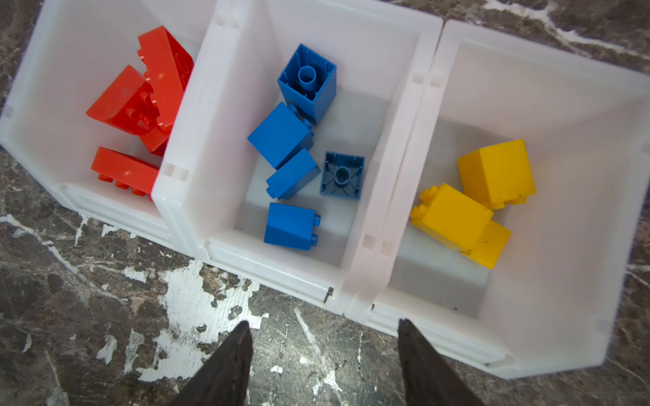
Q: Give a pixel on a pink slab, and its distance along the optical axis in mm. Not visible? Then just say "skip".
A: skip
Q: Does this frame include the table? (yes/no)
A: yes
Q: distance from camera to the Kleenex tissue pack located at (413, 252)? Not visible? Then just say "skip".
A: skip
